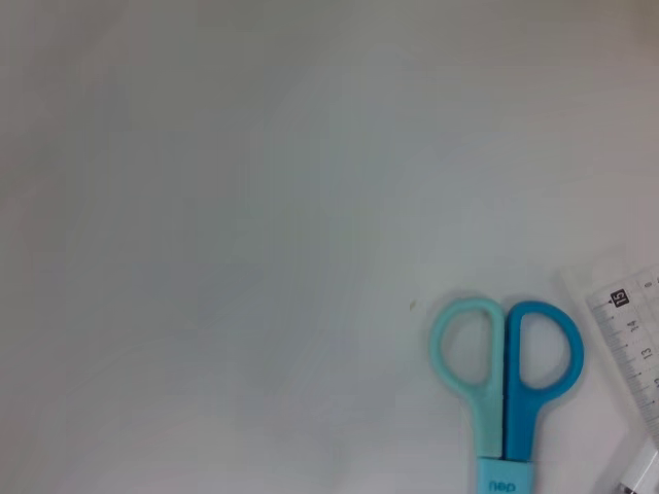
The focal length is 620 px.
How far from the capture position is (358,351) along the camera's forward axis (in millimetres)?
231

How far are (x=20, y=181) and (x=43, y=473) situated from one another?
11.5 centimetres

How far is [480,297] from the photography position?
0.751 ft

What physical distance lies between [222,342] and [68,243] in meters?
0.075

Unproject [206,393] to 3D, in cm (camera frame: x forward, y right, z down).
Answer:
(23.3, -4.8, 5.4)

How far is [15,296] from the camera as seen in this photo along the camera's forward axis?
0.811 ft

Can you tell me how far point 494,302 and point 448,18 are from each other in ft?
0.379

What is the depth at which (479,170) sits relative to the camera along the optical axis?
0.784 ft

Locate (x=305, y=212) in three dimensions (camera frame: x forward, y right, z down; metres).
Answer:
(0.242, -0.012, -0.014)

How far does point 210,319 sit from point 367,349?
0.199ft

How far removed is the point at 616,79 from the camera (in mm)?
241

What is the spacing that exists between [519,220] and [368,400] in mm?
87

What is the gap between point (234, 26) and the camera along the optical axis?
26.0 cm

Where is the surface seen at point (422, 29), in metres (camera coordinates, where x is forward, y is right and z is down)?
(0.252, 0.035, -0.088)

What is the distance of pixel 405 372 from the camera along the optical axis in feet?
0.748

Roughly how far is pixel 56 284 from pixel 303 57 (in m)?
0.133

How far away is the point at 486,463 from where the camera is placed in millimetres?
215

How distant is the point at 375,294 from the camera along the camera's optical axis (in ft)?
0.767
